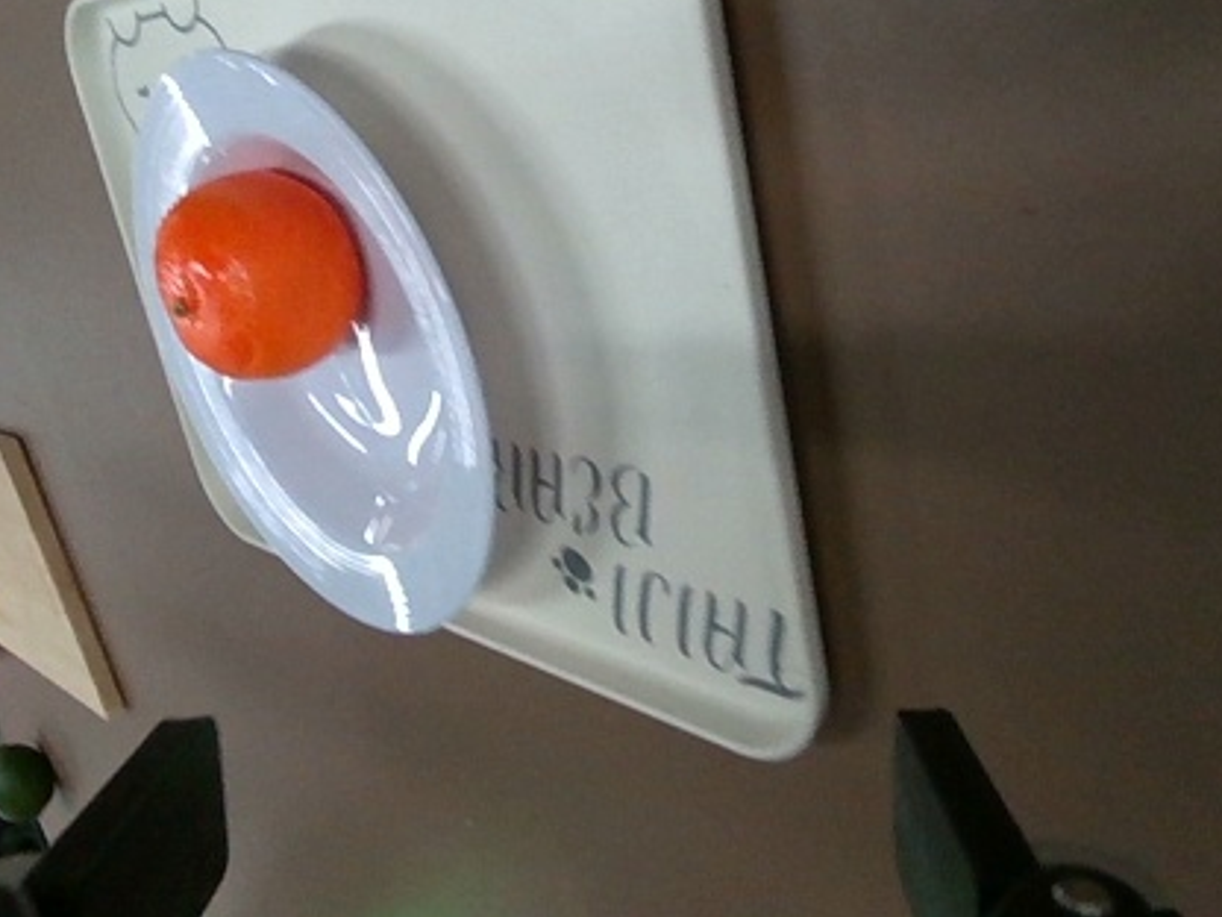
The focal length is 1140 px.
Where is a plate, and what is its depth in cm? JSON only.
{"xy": [351, 457], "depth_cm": 48.1}
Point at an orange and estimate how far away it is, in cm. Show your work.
Pixel: (254, 251)
Edges: (227, 178), (292, 371)
Size in pixels = sqrt((292 - 227)^2 + (371 - 178)^2) = 204 px
True size: about 7.0 cm
Distance from the camera = focal length * true size / size in pixels = 1140 * 7.0 / 204 = 39.1 cm
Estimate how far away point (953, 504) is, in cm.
27.7
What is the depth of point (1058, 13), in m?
0.22
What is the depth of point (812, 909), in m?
0.37
